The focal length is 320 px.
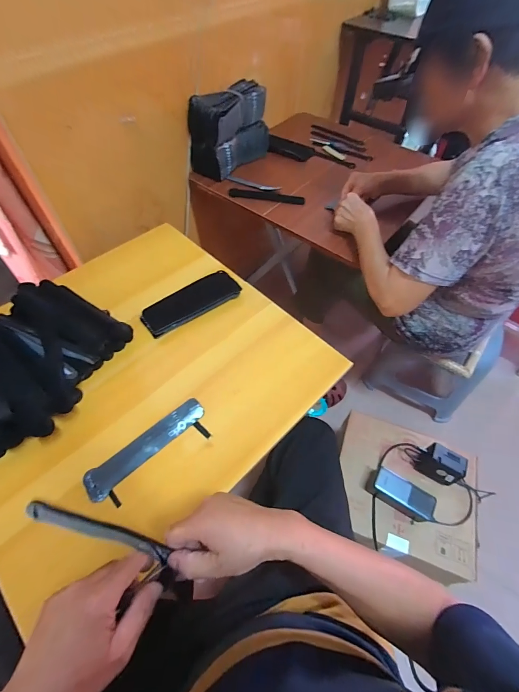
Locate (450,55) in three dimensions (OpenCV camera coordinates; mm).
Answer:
(304, -463, 507)

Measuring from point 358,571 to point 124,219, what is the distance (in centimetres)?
89.6

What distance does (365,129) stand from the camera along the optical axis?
1.236 meters

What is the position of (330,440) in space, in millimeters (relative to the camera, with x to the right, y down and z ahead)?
(150, 199, 669)

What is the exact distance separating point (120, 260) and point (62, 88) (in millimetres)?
321

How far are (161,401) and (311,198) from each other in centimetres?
64.6

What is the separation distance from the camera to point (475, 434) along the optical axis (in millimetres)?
1354

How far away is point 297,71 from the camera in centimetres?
103.6

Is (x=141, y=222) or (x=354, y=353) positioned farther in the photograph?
(x=354, y=353)

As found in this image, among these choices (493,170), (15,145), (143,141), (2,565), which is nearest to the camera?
(2,565)

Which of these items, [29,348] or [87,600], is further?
[29,348]

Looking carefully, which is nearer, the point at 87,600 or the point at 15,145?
the point at 87,600

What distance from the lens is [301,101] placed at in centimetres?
113.4

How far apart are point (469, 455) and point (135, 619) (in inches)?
58.93

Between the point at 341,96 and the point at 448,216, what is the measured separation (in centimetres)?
109.5

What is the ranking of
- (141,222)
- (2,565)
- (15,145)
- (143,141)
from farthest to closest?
(141,222)
(143,141)
(15,145)
(2,565)

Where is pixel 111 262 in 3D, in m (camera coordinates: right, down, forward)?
(-0.338, -0.190, 0.729)

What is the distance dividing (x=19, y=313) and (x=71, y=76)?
17.90 inches

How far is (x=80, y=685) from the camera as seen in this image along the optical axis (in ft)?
0.876

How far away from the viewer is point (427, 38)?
528mm

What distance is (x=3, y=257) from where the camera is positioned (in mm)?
803

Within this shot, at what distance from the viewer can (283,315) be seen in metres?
0.659

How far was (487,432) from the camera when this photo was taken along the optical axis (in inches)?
52.11
